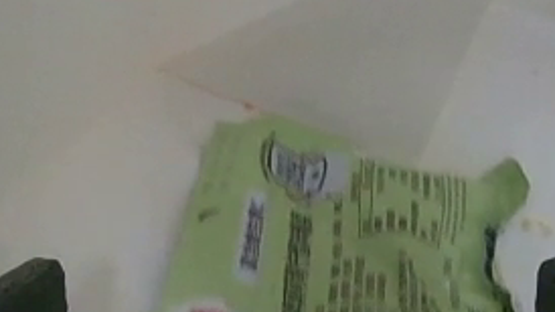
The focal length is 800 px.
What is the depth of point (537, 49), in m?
0.305
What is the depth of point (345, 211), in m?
0.236
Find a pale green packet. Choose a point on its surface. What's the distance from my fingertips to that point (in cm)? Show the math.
Where the fingertips would meet: at (299, 275), depth ≈ 15.0 cm
Pale green packet: at (329, 266), depth ≈ 22.2 cm
Forward = object depth - fingertip depth = 22.2 - 15.0 = 7.2 cm
Right of the fingertips ≈ 0.8 cm
Down from the fingertips ≈ 0.5 cm
Total distance = √(forward² + right² + down²) = √(7.2² + 0.8² + 0.5²) = 7.3 cm
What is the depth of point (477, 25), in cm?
30.7
